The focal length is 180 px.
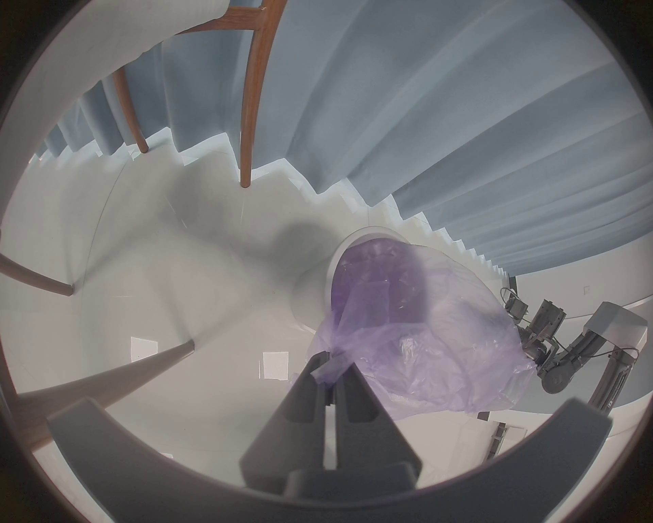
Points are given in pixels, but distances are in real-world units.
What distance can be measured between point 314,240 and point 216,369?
399 millimetres

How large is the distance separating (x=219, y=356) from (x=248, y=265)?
0.704 feet

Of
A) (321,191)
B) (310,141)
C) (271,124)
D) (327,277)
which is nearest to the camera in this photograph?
(327,277)

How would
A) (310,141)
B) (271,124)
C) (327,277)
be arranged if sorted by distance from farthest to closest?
(310,141) > (271,124) > (327,277)

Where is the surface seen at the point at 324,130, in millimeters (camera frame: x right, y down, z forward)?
(-5, -290, 330)

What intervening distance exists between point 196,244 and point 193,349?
0.231 meters

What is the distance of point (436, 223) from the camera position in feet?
2.236

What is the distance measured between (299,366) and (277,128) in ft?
1.816

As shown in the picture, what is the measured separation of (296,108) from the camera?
29.4cm

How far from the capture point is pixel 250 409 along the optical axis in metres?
0.309

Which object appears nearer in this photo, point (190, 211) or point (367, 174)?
point (190, 211)

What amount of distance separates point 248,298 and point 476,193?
2.558 ft

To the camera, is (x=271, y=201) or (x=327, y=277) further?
(x=271, y=201)

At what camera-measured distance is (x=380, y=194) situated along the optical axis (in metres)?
0.496

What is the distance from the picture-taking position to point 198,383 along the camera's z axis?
27.6 centimetres

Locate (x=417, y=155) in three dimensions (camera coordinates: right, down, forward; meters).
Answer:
(0.210, -0.247, 0.340)

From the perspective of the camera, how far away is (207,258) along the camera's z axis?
352 millimetres

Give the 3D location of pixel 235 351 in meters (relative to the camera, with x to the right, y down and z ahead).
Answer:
(-0.199, 0.195, 0.334)

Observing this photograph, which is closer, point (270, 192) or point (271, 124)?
point (271, 124)

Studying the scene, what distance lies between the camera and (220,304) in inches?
13.57

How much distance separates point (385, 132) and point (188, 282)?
0.565 metres

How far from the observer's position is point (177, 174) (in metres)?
0.345

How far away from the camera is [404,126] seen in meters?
0.312
